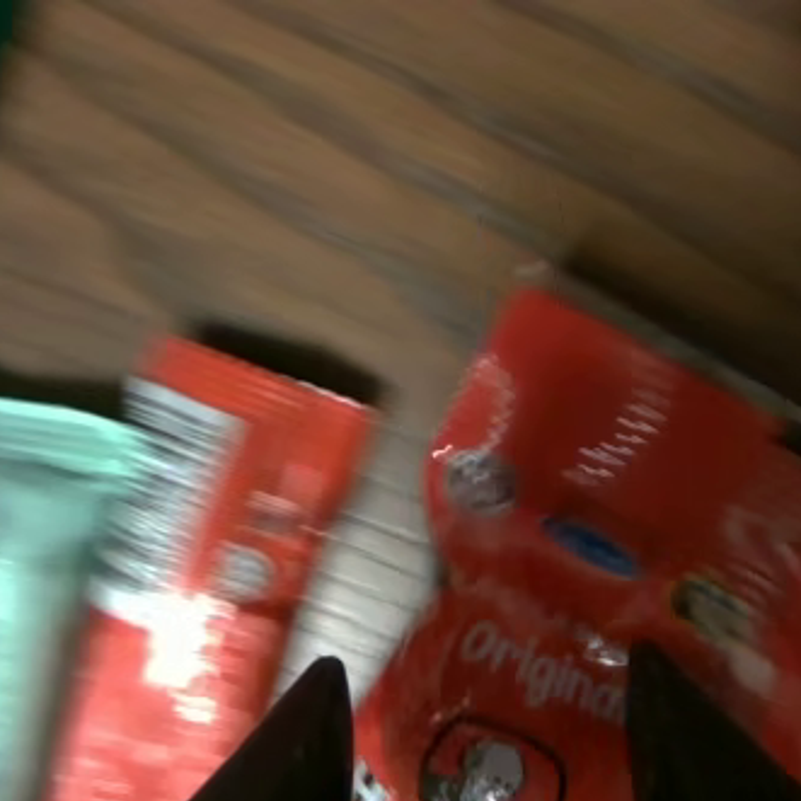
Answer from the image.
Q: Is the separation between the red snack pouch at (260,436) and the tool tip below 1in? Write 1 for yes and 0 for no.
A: 0
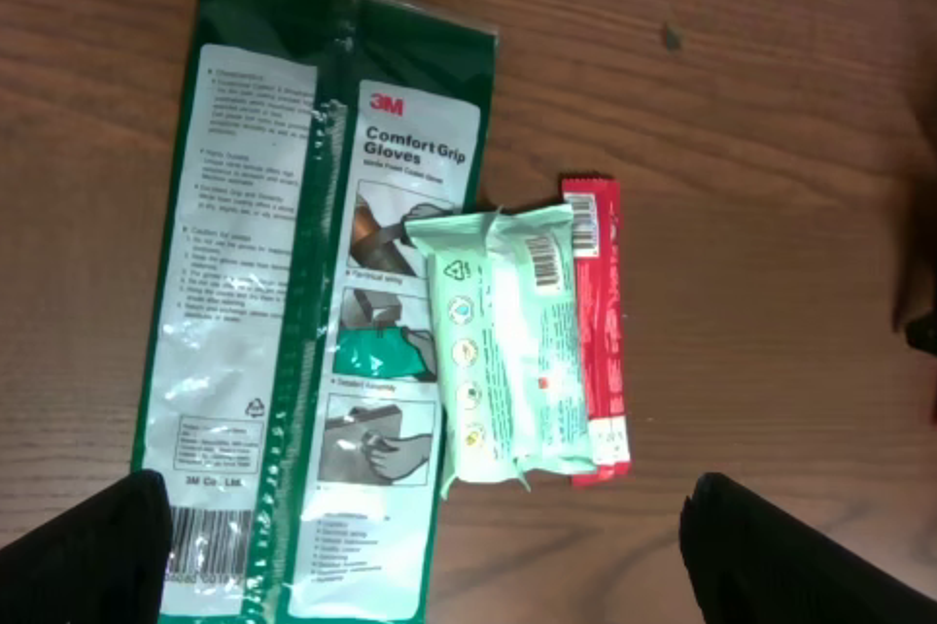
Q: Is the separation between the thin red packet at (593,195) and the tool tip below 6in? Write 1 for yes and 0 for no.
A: 0
